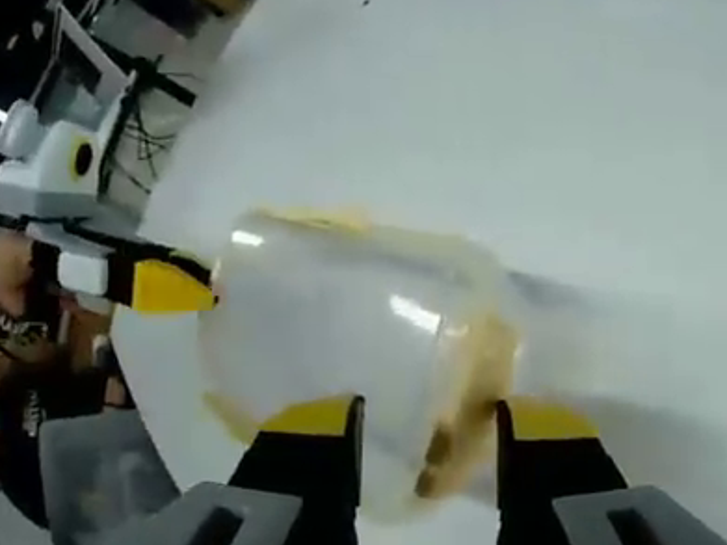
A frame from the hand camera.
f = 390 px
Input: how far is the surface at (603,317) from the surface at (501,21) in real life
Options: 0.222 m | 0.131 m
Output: 0.222 m
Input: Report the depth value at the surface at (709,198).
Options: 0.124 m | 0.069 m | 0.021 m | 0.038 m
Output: 0.124 m
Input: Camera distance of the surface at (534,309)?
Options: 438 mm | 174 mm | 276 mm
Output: 174 mm
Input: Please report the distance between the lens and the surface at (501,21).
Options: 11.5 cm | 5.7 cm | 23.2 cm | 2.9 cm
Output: 23.2 cm
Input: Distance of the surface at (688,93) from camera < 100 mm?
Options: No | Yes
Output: No
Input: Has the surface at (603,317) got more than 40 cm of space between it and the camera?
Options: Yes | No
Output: No
